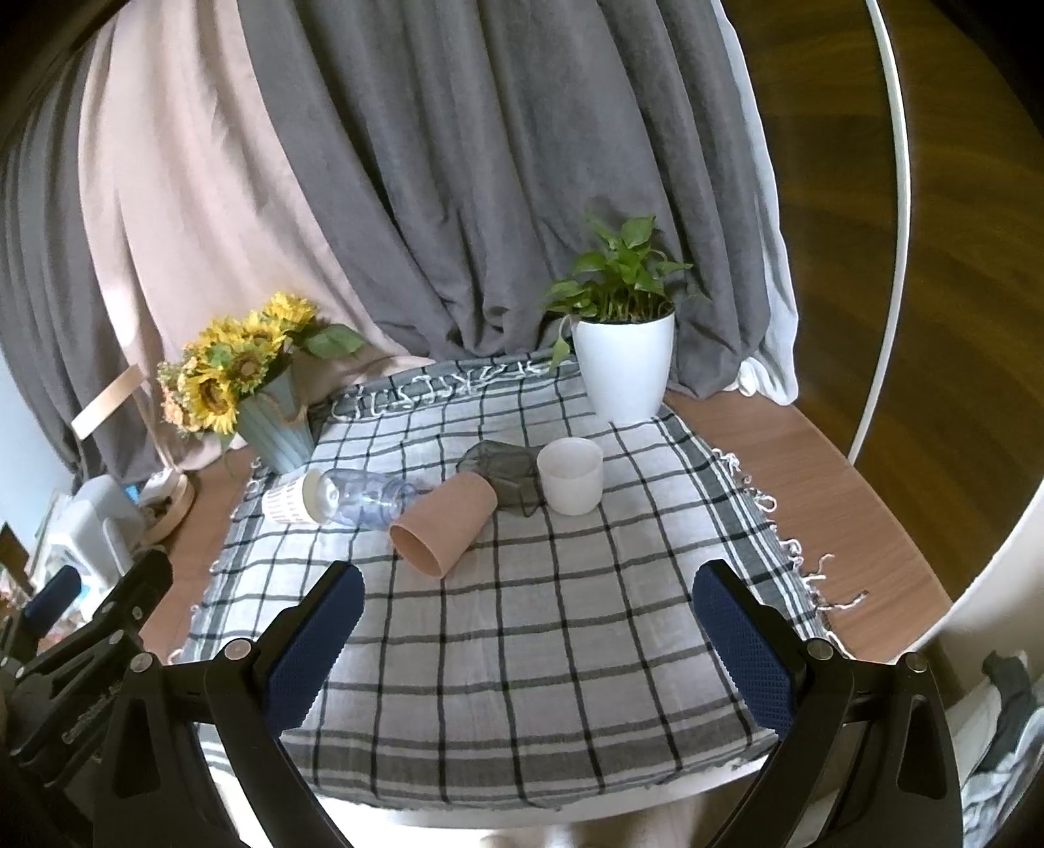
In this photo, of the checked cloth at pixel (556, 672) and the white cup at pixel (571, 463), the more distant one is the white cup.
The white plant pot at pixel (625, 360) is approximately 12 cm in width.
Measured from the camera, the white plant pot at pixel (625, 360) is 47 cm away.
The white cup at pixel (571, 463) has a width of 6 cm.
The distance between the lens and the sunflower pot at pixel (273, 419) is 52 cm.
